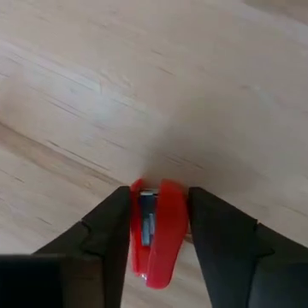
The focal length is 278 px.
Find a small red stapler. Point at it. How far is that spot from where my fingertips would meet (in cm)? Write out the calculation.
Where the fingertips would meet: pixel (163, 205), depth ~ 11.0 cm
Small red stapler: pixel (157, 231), depth ~ 10.0 cm
Ahead = object depth - fingertip depth = 10.0 - 11.0 = -1.0 cm
Right of the fingertips ~ -0.3 cm
Down from the fingertips ~ 0.8 cm
Total distance = sqrt(ahead**2 + right**2 + down**2) = sqrt((-1.0)**2 + (-0.3)**2 + 0.8**2) = 1.3 cm
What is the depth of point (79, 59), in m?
0.118
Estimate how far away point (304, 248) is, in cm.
6.2
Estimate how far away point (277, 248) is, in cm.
6.1
